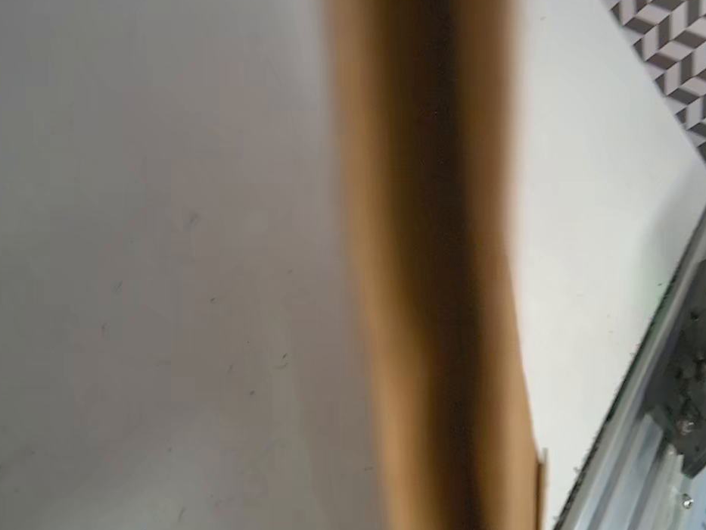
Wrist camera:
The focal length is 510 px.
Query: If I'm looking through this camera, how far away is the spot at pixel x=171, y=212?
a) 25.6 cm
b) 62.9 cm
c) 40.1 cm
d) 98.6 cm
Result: a)
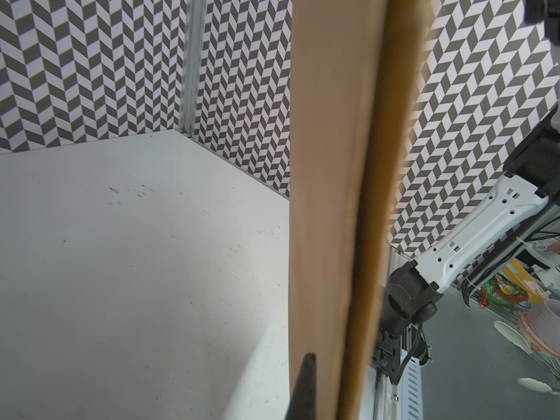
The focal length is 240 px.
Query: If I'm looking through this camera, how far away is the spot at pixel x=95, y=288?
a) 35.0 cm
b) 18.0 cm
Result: a)
